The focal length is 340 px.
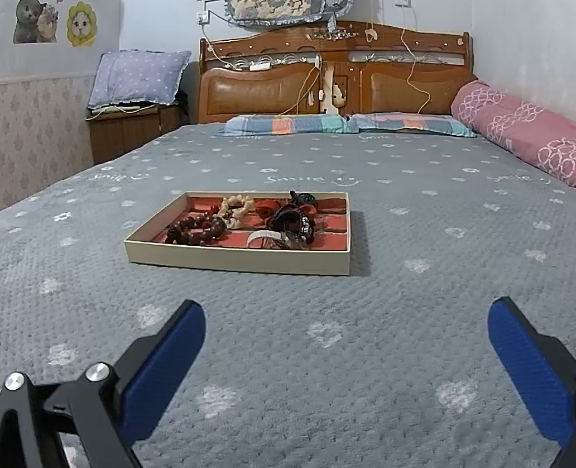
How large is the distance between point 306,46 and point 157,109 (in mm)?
1010

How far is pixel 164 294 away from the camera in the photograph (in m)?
0.41

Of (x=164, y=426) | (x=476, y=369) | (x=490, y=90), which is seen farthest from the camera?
(x=490, y=90)

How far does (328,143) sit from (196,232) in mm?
958

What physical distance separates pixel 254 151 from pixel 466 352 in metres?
1.11

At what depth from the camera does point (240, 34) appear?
201.2 cm

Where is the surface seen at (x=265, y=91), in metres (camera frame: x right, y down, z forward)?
(-0.154, -0.857, 1.967)

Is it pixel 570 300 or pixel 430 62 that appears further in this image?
pixel 430 62

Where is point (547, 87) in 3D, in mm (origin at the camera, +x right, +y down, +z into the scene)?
(1105, -620, 1068)

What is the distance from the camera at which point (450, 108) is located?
1.79 meters

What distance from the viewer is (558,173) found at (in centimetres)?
78.9

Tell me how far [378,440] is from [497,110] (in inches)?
64.64

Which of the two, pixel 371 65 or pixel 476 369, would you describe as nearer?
pixel 476 369

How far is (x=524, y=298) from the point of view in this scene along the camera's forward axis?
0.34 m

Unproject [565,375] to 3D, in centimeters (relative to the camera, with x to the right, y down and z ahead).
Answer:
(6.5, 3.8, 5.9)

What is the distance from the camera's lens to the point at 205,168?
103.1 centimetres

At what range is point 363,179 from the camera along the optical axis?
0.86m

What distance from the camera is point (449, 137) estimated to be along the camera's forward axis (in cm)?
151.6

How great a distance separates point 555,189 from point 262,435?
89.6cm

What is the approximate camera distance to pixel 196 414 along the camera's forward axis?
0.815 feet

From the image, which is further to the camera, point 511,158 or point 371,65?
point 371,65

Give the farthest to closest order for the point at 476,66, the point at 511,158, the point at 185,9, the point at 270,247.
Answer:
the point at 185,9 → the point at 476,66 → the point at 511,158 → the point at 270,247

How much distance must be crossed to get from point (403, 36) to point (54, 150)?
90.18 inches
